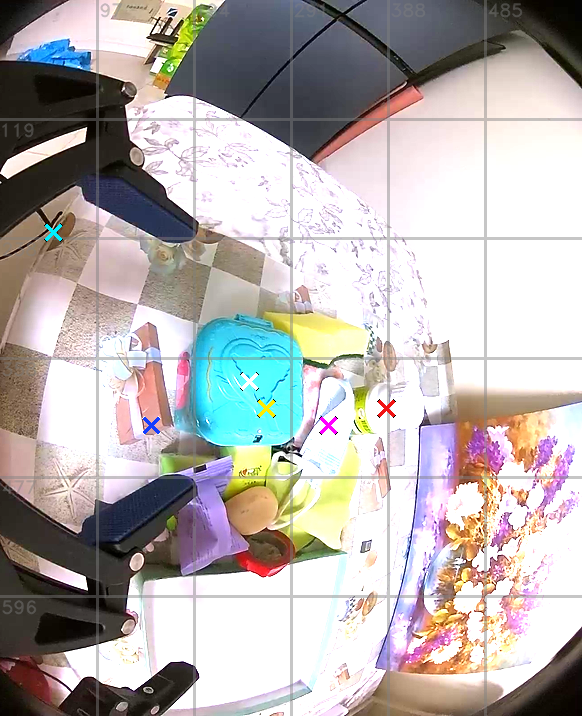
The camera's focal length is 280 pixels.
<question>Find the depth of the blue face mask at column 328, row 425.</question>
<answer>Approx. 21 centimeters.</answer>
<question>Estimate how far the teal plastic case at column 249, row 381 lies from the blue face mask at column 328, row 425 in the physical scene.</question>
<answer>Approx. 8 centimeters.</answer>
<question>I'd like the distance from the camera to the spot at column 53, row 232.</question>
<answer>Approx. 18 centimeters.</answer>
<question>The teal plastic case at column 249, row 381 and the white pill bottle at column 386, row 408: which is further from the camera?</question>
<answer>The white pill bottle.</answer>
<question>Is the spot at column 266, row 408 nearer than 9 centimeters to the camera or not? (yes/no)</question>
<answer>No.</answer>
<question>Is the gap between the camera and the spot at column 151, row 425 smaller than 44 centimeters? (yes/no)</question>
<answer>Yes.</answer>
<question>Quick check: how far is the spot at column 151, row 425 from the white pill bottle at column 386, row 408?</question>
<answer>Approx. 23 centimeters.</answer>
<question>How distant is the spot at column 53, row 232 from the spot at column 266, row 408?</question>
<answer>Approx. 25 centimeters.</answer>
